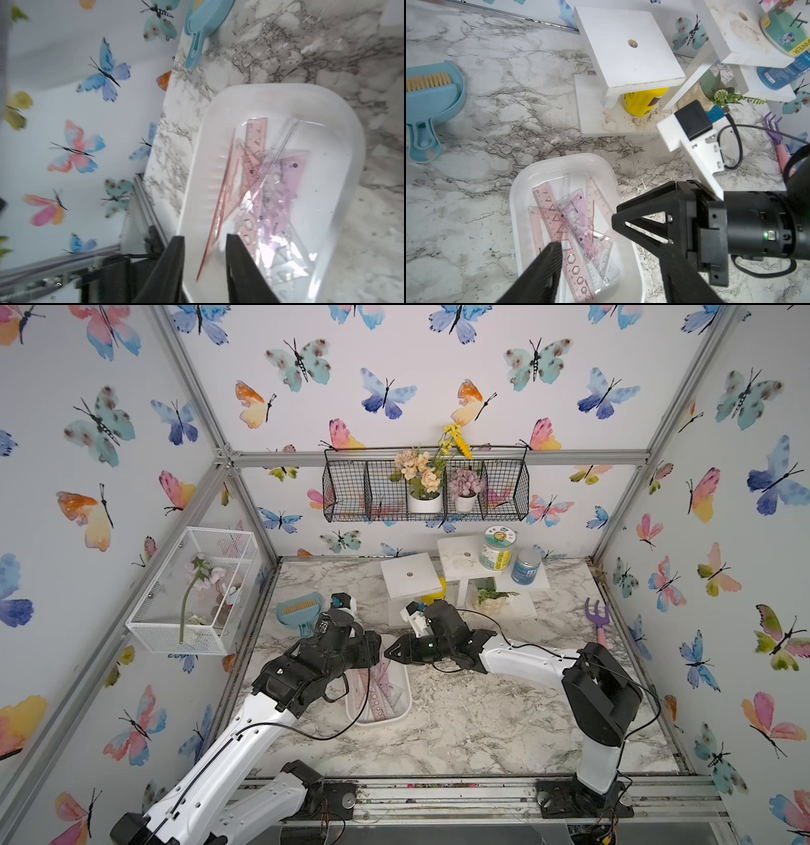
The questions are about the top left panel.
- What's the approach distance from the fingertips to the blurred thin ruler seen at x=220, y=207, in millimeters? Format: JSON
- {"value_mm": 134}
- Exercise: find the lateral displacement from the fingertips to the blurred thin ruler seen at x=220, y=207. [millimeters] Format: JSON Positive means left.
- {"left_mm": -28}
